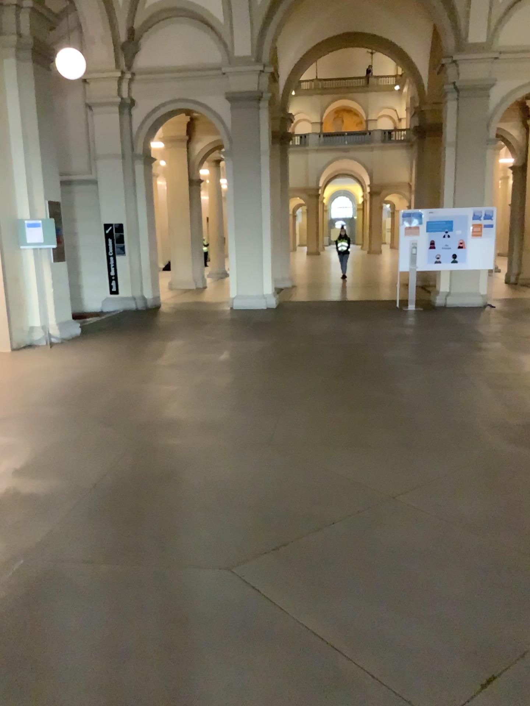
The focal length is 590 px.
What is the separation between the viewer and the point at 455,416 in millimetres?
4836

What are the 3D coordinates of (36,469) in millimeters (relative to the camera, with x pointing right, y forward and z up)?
(-1518, 3930, -824)

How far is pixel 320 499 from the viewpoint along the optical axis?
11.2 feet

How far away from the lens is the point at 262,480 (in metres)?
3.71

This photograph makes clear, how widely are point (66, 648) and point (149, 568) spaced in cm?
57

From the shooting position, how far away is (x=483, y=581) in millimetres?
2600

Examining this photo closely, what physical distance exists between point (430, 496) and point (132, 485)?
1.80m

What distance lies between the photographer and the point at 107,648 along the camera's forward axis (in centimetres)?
222

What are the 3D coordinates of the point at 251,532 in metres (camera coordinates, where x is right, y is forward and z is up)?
(-0.07, 3.06, -0.97)

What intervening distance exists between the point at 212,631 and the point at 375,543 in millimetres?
991

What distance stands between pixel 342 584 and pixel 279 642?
46 centimetres

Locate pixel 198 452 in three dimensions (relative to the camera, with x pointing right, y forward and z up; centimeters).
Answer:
(-46, 418, -76)

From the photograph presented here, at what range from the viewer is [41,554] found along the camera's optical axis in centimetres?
288

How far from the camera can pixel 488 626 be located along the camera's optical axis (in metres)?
2.31

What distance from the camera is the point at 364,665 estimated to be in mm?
2105

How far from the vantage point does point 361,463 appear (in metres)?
3.94
